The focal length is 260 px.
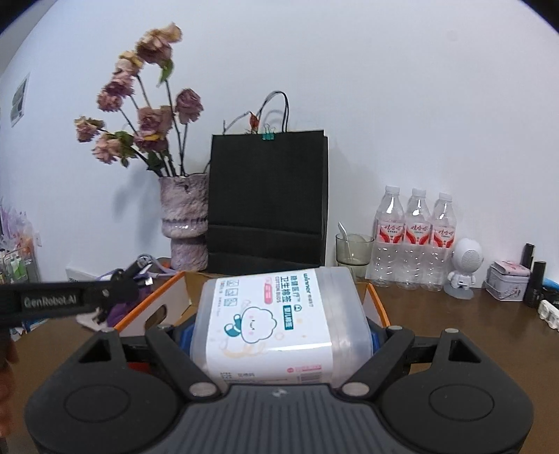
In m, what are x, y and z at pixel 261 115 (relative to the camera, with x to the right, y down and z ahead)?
(-0.048, -0.328, 0.565)

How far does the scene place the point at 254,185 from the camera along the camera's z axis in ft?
1.70

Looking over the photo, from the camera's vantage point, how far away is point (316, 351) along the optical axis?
89 millimetres

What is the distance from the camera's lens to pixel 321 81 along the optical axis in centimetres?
50.3

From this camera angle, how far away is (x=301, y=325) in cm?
9.7

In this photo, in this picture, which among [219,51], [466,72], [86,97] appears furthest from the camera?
[86,97]

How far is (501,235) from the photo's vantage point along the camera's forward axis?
0.48 metres

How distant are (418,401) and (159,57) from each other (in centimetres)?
51.2

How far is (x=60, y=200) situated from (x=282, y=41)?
45.06 inches

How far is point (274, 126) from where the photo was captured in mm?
566

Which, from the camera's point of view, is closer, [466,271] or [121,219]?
[466,271]

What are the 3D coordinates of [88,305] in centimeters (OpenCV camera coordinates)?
(-10.1, 2.8, 10.7)

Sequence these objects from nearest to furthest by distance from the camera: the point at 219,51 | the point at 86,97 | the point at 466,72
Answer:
the point at 466,72 → the point at 219,51 → the point at 86,97

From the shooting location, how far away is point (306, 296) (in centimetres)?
10.8

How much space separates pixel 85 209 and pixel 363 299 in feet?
3.46

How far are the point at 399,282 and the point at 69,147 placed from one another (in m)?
1.32

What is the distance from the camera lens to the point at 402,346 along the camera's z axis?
0.251ft

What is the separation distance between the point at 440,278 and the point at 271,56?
67.1cm

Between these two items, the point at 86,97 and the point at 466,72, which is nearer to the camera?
the point at 466,72

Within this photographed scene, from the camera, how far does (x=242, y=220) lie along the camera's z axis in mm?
540

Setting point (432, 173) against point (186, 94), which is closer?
point (186, 94)

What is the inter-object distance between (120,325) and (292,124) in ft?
1.74

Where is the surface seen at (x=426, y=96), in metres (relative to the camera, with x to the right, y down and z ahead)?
(0.333, -0.356, 0.448)
